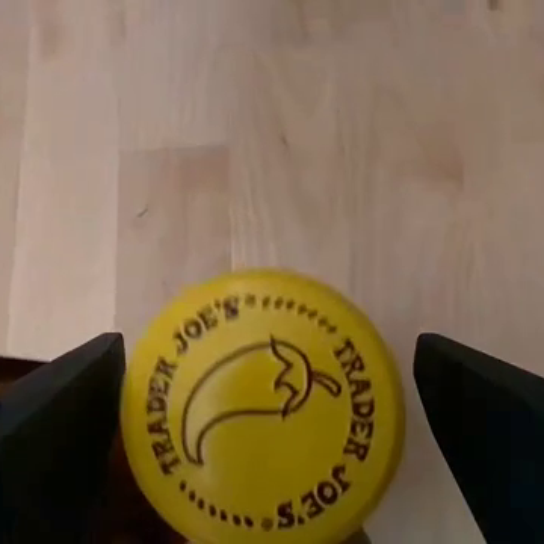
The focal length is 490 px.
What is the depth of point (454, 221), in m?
0.188
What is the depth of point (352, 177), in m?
0.197
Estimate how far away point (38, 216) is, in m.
0.211
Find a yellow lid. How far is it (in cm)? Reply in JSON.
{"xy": [262, 416], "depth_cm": 7.8}
